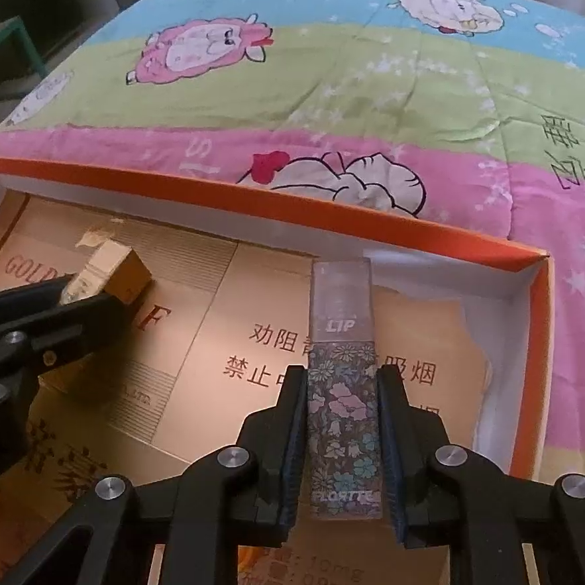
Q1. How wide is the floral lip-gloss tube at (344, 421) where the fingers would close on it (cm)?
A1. Approximately 1.8 cm.

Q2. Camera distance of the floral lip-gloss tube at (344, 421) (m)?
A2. About 0.104 m from the camera.

